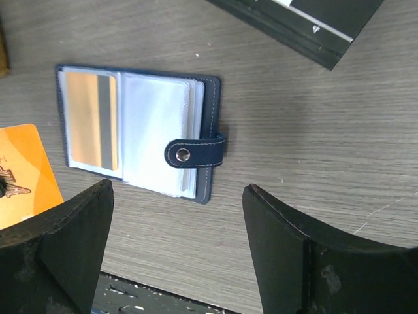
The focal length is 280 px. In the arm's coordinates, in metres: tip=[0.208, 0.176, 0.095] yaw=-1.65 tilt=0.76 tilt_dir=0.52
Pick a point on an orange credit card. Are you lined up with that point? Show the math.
Orange credit card: pixel (3, 171)
Where the gripper would land if lowered vertically: (222, 159)
Gap right in the image: about -0.111 m
Gap up in the image: about 0.000 m
Image right, in the arm's axes = (cos(yaw), sin(yaw)) = (cos(-1.65), sin(-1.65)) = (-0.079, -0.997)
Image up, in the arm's axes = (-sin(yaw), cos(yaw)) = (0.997, -0.079)
Move = gap right * image right + gap up * image up = -0.111 * (-0.079, -0.997) + 0.000 * (0.997, -0.079) = (0.009, 0.111) m
Goal = tip + move = (0.208, 0.176) + (0.009, 0.111) = (0.217, 0.287) m
Length of the move = sqrt(0.009^2 + 0.111^2) = 0.111 m
Lined up (within 0.02 m)? 0.111 >= 0.02, so no
